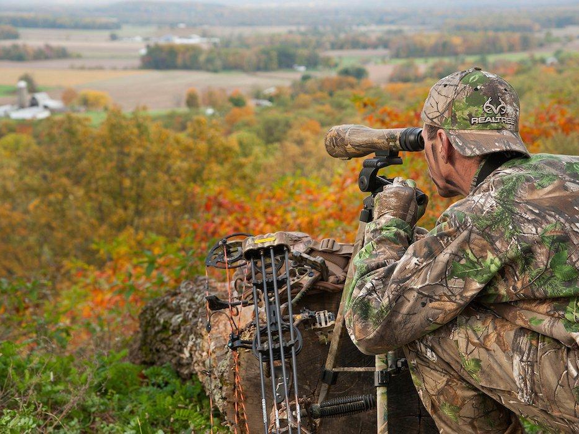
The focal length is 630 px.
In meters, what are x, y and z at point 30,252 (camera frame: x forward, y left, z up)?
(25.30, 10.45, -1.42)

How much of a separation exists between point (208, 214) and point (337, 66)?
45.1 meters

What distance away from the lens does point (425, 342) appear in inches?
100

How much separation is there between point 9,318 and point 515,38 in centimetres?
4254

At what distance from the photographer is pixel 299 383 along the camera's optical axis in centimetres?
333

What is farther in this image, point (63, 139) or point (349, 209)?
point (63, 139)

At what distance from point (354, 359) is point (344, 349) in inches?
3.2

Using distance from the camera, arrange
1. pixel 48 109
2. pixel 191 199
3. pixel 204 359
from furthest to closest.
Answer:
pixel 48 109 > pixel 191 199 > pixel 204 359

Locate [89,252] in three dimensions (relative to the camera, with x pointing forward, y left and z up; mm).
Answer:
(24037, 7664, -1368)

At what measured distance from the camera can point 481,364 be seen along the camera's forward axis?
2.39 m

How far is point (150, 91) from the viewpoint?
178 ft

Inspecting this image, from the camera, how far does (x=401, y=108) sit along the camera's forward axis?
12.4 m

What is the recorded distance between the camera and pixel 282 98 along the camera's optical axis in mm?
48279

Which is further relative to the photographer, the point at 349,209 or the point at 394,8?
the point at 394,8

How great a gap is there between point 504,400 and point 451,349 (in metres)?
0.26

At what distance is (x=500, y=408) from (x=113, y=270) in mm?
8274

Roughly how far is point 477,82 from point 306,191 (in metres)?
6.91

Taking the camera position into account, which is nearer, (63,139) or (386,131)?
(386,131)

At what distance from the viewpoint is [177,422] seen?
384 cm

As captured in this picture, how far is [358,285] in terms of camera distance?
8.07 ft

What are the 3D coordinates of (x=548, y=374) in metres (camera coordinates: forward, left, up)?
(2.23, -0.92, -0.56)

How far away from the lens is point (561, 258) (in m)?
2.16

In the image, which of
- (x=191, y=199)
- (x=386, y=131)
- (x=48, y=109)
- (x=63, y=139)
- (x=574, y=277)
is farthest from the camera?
(x=48, y=109)
